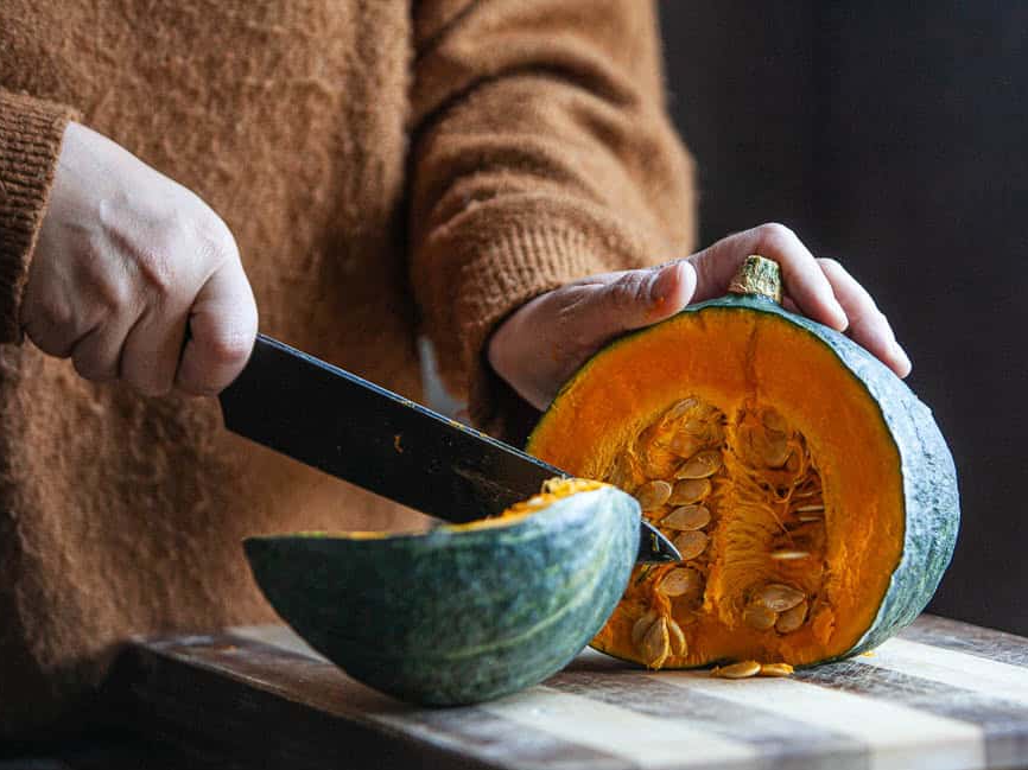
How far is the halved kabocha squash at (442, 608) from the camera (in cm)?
133.3
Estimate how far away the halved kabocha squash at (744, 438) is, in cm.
144.6
